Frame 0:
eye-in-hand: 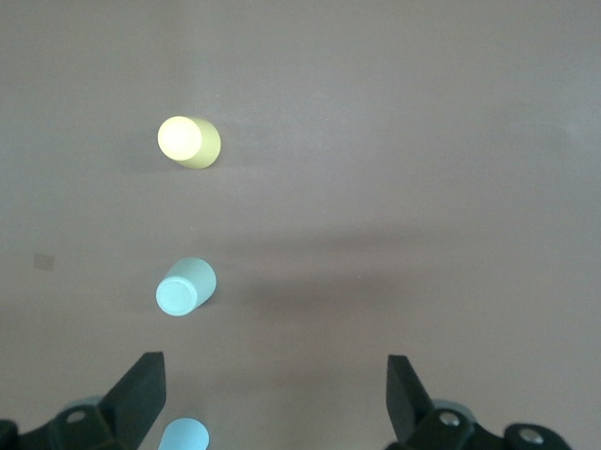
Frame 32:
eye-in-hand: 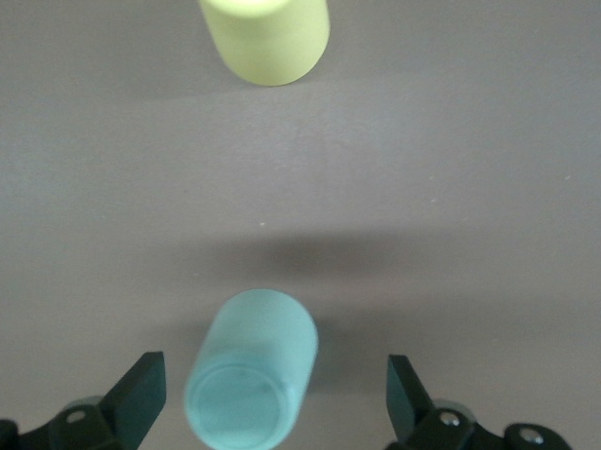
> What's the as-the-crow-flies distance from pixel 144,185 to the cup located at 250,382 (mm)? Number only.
153
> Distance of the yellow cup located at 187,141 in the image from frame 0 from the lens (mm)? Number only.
483
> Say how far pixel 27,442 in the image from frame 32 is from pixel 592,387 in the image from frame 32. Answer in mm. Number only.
320
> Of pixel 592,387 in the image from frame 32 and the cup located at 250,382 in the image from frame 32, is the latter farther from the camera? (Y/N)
N
